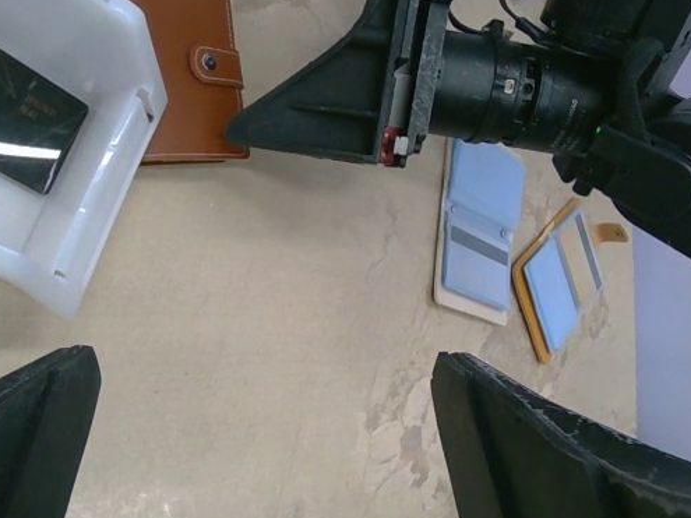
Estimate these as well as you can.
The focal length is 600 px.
Measured in 3D, the distance from the spot at pixel (359, 453) to the desk at pixel (281, 344) is 0.104 meters.
The distance from the camera to the spot at pixel (339, 478) is 0.402 meters.
The direct distance between the spot at pixel (78, 155) and the spot at pixel (339, 478) works out to 0.264 meters.
The depth of the spot at pixel (359, 453) is 0.416 meters.
Looking through the camera, the desk at pixel (281, 344) is about 0.375 meters away.
